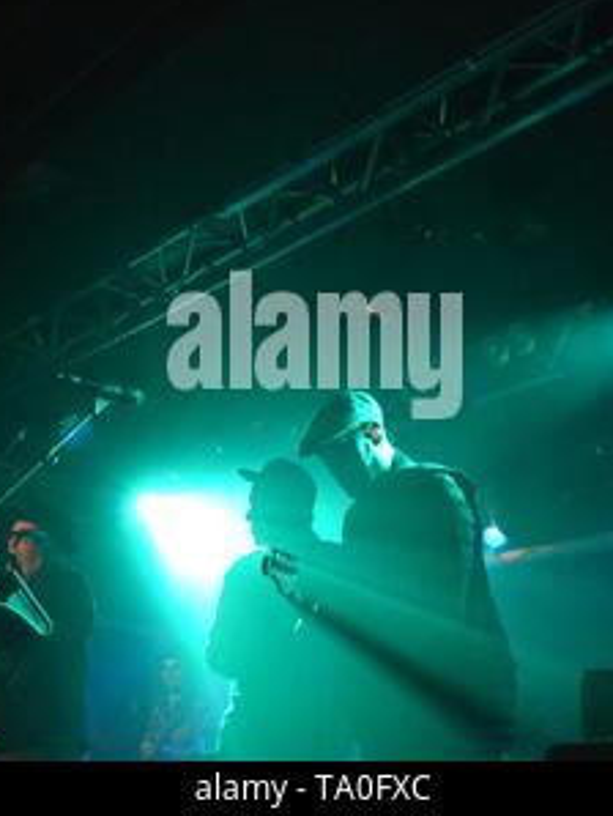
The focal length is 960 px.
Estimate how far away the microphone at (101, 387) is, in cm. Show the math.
Edge pixels: (56, 378), (143, 400)
Actual span across the view ≈ 37.0 cm
Span in the image = √((143 - 56)² + (400 - 378)²) = 90 px
Depth = focal length × actual span / span in the image = 960 × 37.0 / 90 = 394.7 cm
